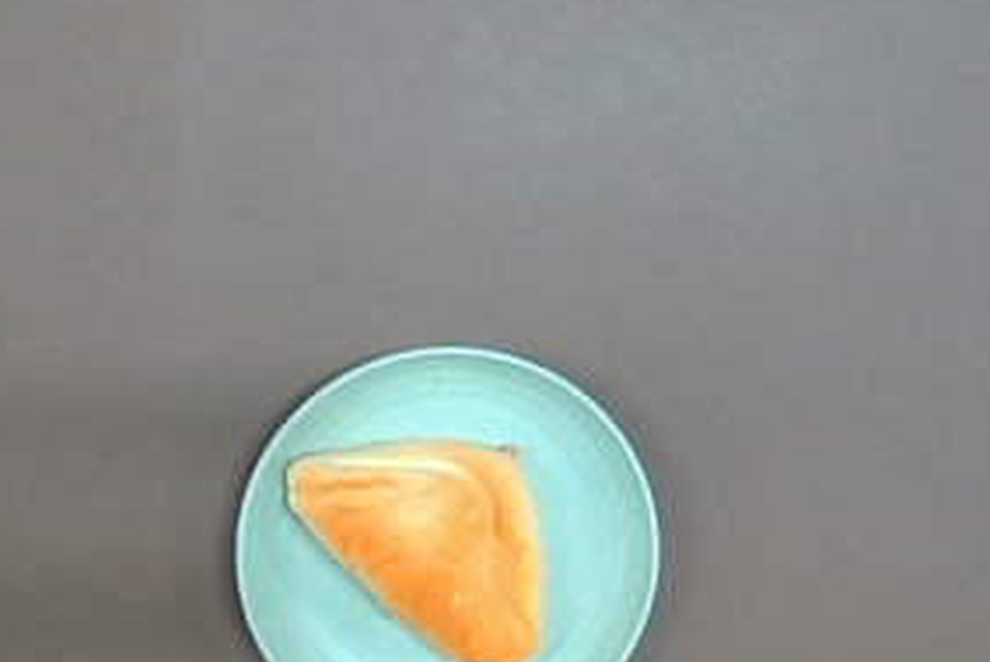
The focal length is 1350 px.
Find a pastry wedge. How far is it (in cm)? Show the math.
Pixel: (432, 551)
Endpoints: (330, 555), (543, 555)
Apparent size = 543 - 330 = 213 px
True size ≈ 10.1 cm
Distance = focal length · true size / apparent size = 1350 · 10.1 / 213 = 64.0 cm
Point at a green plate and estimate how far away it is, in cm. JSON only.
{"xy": [606, 635], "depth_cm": 65.5}
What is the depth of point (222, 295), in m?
0.635
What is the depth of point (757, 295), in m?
0.643
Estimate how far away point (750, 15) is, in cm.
62.2
